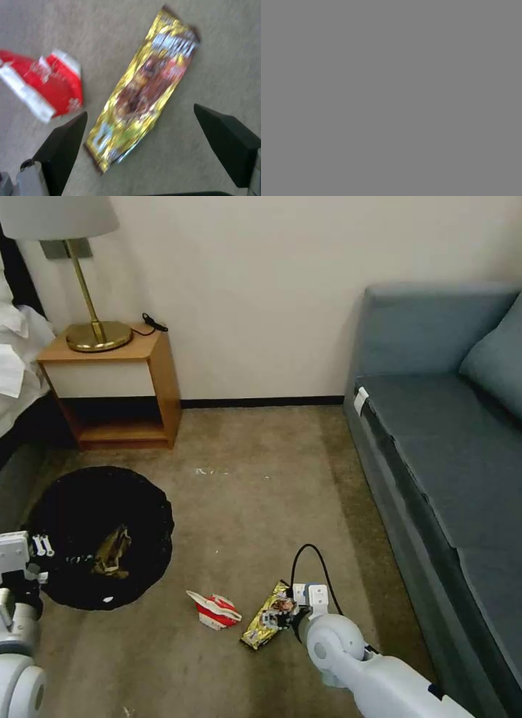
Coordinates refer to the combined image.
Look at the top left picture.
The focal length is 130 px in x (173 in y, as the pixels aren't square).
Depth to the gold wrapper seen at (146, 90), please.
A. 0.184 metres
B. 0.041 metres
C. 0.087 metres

A

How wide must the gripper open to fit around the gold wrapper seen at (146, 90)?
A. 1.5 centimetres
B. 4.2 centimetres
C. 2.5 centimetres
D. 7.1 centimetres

D

